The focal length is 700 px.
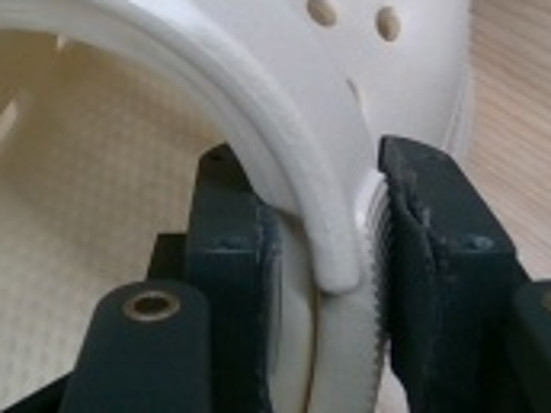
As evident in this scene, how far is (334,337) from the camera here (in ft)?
0.287

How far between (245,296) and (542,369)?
0.101 feet

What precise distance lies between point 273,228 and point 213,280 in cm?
1.2

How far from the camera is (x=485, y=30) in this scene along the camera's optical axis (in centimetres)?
20.1

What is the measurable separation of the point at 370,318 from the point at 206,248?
23 millimetres

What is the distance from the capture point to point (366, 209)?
0.284ft

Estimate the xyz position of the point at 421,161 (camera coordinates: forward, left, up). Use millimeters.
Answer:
(98, -20, 6)

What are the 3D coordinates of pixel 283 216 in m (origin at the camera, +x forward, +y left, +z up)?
(0.088, -0.001, -0.001)

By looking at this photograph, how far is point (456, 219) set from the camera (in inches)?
3.24

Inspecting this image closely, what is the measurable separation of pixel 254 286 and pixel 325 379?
0.063 feet

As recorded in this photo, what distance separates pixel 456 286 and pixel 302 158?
0.073ft

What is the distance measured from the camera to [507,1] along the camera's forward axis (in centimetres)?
20.4

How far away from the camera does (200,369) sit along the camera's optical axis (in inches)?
2.50

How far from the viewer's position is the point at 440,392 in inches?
3.20

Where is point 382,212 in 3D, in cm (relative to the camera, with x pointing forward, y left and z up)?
(9.1, -1.4, -0.1)

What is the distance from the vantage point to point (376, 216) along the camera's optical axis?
88 millimetres

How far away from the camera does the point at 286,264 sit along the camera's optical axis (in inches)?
3.48
